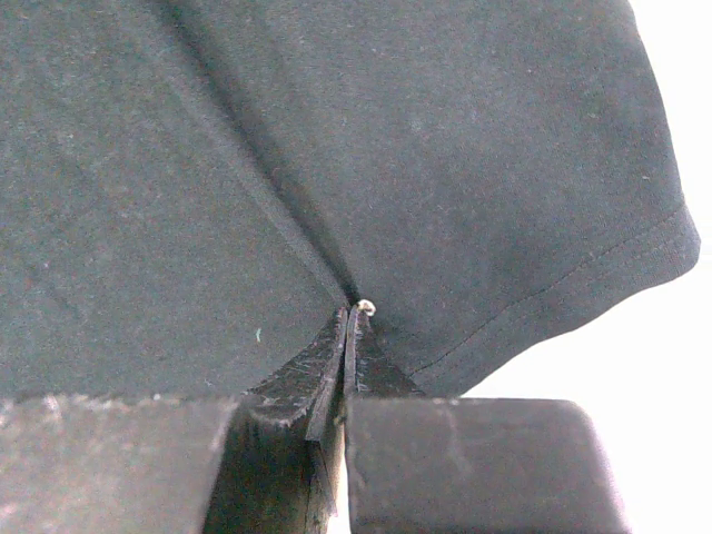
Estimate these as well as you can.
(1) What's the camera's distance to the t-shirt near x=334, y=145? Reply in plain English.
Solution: Its depth is about 12.1 cm.
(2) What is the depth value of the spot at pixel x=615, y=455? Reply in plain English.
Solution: 19.5 cm or so.
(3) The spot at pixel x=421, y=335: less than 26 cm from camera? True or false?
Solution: true
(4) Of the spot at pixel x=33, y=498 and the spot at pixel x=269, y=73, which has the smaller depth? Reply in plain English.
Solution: The spot at pixel x=33, y=498 sits closer.
